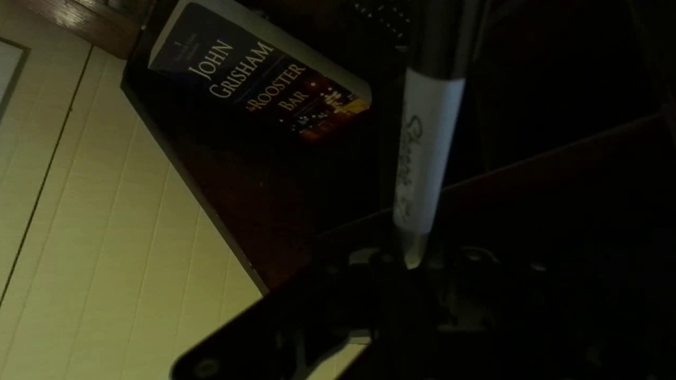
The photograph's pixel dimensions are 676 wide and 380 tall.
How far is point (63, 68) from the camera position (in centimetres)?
75.3

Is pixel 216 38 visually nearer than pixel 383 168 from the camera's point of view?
Yes

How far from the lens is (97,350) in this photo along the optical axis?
64.9 centimetres

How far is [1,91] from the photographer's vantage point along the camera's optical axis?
2.233ft

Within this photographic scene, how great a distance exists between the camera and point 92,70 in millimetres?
791

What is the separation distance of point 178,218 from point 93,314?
0.227 m

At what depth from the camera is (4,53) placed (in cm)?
70.9

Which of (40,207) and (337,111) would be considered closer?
(337,111)

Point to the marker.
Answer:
[428, 149]

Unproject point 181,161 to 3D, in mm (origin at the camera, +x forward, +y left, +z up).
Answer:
(421, 168, 30)

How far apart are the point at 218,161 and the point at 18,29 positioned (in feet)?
1.945

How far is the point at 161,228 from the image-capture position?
0.775 m

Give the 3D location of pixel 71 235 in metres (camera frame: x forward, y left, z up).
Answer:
(0.675, 0.457, -0.079)

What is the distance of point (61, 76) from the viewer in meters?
0.747

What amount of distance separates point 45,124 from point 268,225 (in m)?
0.530

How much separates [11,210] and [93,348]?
260 millimetres

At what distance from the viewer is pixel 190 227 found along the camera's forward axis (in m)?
0.819

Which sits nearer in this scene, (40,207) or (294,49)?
(294,49)
